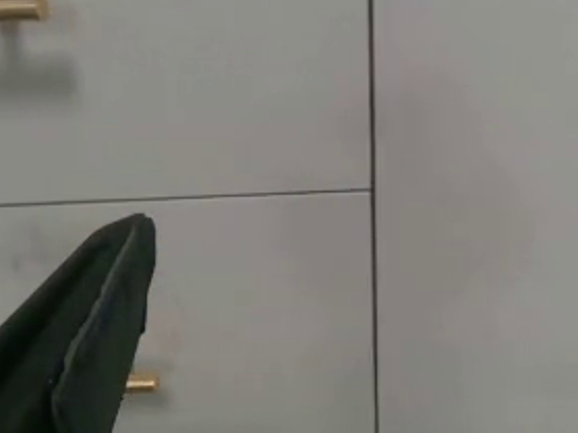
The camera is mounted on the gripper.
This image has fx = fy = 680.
**Depth estimate for the spot at (x=85, y=110), please. (in centimetres) Format: JSON**
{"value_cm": 31.9}

**Depth estimate for the spot at (x=452, y=276), please. (in centimetres) Format: JSON**
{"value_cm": 38.9}

**Depth estimate for the spot at (x=568, y=231), please. (in centimetres) Format: JSON**
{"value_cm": 36.8}

**Depth estimate for the spot at (x=150, y=363), please. (in centimetres) Format: JSON**
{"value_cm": 43.4}

**Depth estimate for the spot at (x=357, y=148), please. (in centimetres) Format: JSON**
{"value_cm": 33.2}

**Depth estimate for the spot at (x=543, y=204), please. (in centimetres) Format: JSON**
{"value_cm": 35.5}

**How far from the camera would you say the spot at (x=572, y=67) is? (in centimetres) Format: JSON**
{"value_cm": 30.4}

